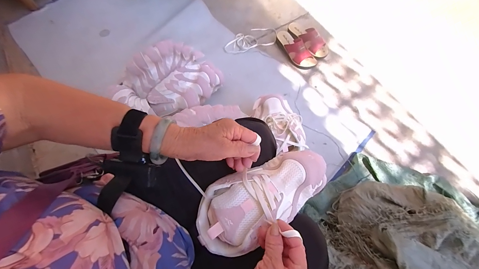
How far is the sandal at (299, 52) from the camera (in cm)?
94.6
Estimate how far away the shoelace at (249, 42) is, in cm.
100.6
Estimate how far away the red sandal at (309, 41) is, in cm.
96.4
